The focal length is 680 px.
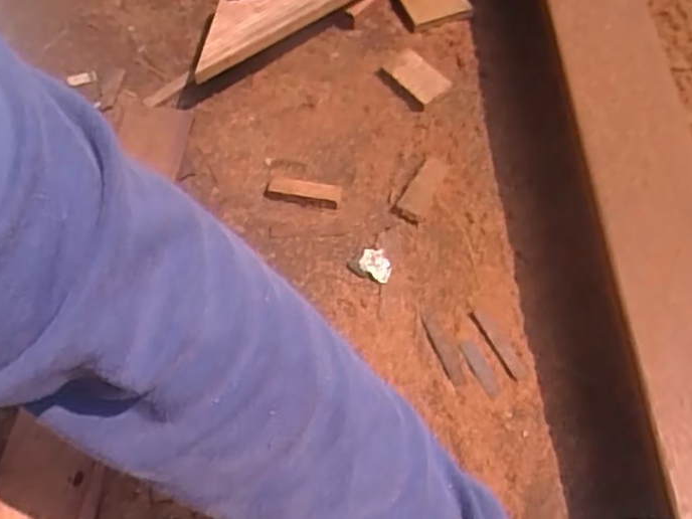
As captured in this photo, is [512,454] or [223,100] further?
[223,100]

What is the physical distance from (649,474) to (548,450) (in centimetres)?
7.4

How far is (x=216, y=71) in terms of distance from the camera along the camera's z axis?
2.084ft

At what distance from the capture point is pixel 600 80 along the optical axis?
1.880 ft

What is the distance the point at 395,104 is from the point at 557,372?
0.988ft

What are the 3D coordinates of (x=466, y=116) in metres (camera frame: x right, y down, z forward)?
(0.116, -0.139, 0.665)

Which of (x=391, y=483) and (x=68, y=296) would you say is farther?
(x=391, y=483)

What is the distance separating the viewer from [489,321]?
1.856ft

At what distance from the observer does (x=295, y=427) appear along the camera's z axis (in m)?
0.253

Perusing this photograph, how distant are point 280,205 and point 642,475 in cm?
36.5

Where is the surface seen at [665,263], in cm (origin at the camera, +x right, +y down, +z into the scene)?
(23.4, 0.3, 50.6)

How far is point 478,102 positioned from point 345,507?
1.616 ft

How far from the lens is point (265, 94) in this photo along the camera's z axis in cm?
68.0

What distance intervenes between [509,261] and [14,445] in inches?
16.41

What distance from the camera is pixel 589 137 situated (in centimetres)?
55.2

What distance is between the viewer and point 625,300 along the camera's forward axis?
49.3cm

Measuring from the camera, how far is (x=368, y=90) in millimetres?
686

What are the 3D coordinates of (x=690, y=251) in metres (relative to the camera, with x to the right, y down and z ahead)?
(0.253, -0.006, 0.509)

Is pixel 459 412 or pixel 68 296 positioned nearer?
pixel 68 296

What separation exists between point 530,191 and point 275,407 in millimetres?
449

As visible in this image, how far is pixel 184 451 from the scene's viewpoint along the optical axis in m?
0.247

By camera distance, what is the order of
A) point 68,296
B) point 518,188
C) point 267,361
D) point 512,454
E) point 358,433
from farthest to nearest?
point 518,188, point 512,454, point 358,433, point 267,361, point 68,296

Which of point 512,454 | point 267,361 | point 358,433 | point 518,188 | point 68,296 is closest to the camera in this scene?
point 68,296
